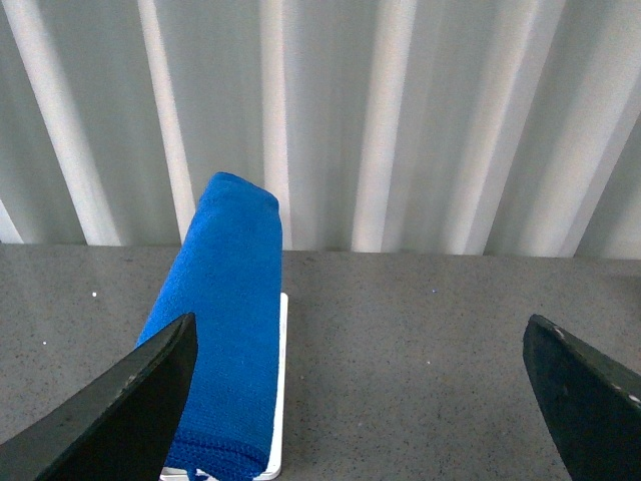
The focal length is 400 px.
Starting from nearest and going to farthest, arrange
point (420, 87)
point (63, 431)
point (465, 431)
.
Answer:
point (63, 431) < point (465, 431) < point (420, 87)

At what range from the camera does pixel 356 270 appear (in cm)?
62.5

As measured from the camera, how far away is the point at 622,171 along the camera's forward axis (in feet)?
1.985

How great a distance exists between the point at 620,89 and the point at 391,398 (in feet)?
1.598

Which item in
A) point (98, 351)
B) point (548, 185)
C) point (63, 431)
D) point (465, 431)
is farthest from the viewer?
point (548, 185)

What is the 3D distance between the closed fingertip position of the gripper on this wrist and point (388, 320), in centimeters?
43.5

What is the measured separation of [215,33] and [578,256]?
0.679 m

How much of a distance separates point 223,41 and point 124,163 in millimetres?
240

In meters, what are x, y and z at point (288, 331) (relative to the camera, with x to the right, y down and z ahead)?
(-0.039, 0.105, 0.496)

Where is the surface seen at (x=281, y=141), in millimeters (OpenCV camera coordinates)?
(-54, -147, 564)

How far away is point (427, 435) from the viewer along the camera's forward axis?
1.249ft

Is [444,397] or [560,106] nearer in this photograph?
[444,397]

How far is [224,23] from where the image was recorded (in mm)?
506

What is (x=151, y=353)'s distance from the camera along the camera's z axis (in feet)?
0.269

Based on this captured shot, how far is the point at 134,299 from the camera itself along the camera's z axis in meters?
0.538

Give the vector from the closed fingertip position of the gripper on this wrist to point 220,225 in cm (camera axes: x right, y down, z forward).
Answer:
(-10.5, -4.1, 28.5)

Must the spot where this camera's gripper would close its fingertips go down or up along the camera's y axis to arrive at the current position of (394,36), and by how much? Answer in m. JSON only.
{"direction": "up", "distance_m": 0.283}

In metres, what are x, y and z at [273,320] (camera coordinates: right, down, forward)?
(-0.037, 0.059, 0.321)

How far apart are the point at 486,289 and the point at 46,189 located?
0.703 metres

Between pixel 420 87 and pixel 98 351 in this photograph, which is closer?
pixel 98 351

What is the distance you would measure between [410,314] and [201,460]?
356mm

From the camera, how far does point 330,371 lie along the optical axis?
17.44 inches

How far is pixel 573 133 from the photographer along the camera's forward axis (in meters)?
0.562

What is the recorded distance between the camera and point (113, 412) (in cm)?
6.7

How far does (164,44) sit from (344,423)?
1.561 ft

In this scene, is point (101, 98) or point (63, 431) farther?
point (101, 98)

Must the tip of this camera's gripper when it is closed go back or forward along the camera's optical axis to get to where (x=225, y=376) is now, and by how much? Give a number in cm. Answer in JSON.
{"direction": "forward", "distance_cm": 15.7}
